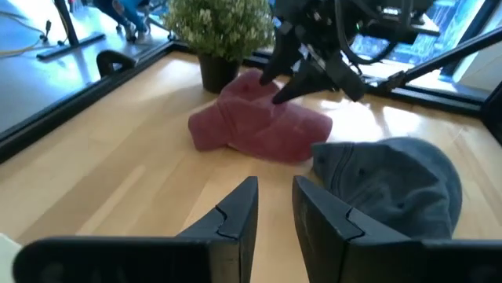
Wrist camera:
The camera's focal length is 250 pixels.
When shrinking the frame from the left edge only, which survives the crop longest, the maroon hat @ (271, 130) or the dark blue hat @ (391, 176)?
the dark blue hat

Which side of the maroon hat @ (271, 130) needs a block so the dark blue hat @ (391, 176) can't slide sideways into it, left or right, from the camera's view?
right

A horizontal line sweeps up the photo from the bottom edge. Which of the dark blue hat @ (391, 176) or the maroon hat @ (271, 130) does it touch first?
the dark blue hat

